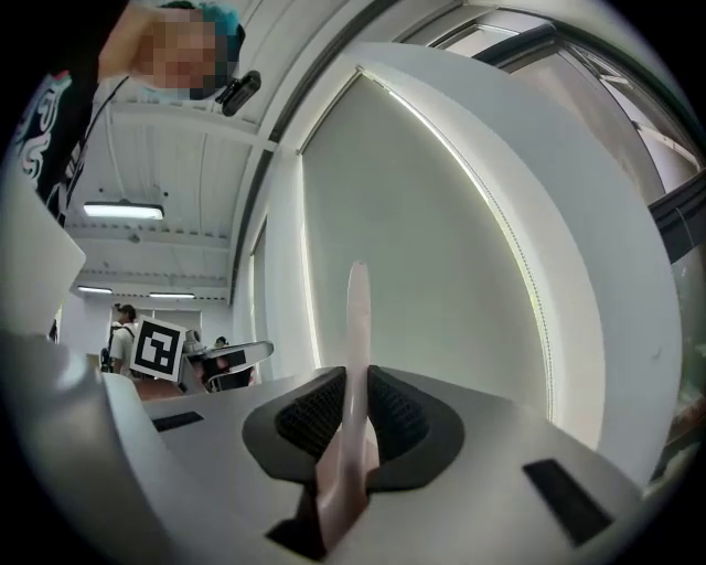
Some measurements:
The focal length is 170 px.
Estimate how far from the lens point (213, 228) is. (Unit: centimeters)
208 cm
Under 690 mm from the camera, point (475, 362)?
yes
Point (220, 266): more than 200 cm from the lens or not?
yes
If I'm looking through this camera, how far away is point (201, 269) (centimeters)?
287 cm
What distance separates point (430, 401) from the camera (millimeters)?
61 mm
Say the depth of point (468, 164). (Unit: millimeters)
304 mm
